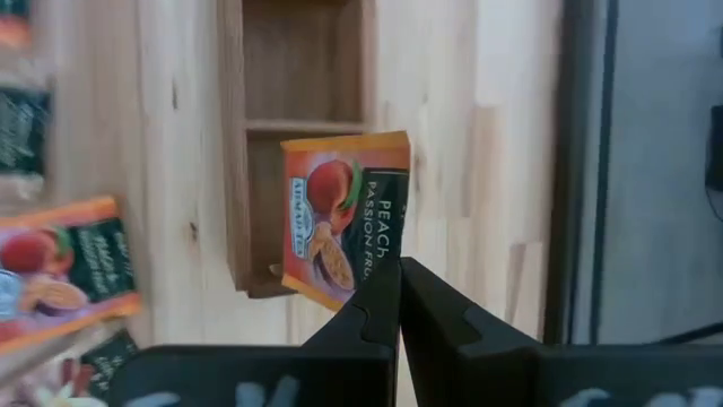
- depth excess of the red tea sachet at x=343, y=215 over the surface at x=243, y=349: 88 mm
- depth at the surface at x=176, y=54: 204 mm
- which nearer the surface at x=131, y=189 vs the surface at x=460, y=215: the surface at x=131, y=189
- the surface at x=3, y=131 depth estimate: 174 mm
